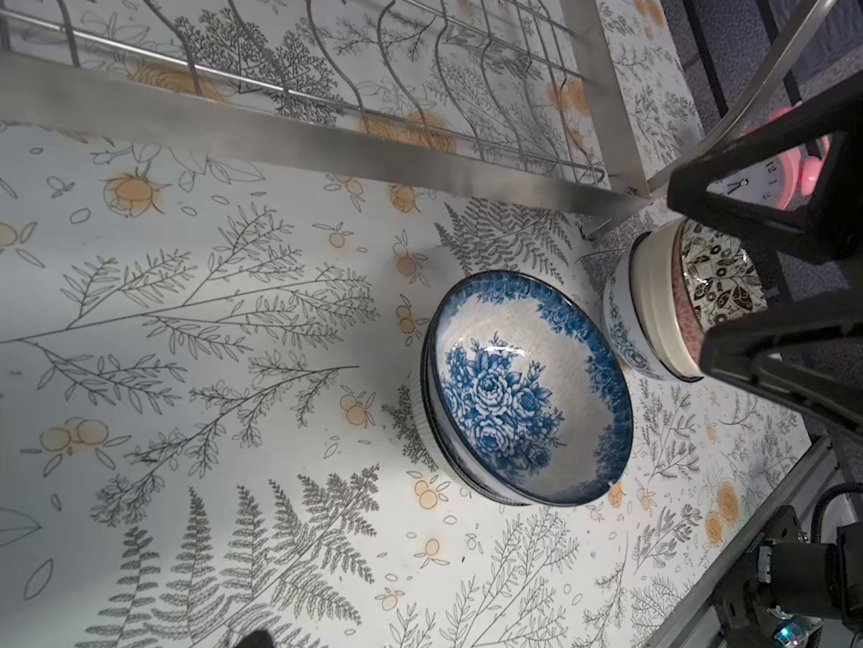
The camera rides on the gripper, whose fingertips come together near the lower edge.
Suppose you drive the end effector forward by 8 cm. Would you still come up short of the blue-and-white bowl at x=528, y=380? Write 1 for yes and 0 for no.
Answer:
1
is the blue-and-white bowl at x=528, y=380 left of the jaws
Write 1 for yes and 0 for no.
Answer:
0
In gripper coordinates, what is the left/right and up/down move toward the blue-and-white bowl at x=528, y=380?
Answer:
1.9 cm to the right, 3.3 cm down
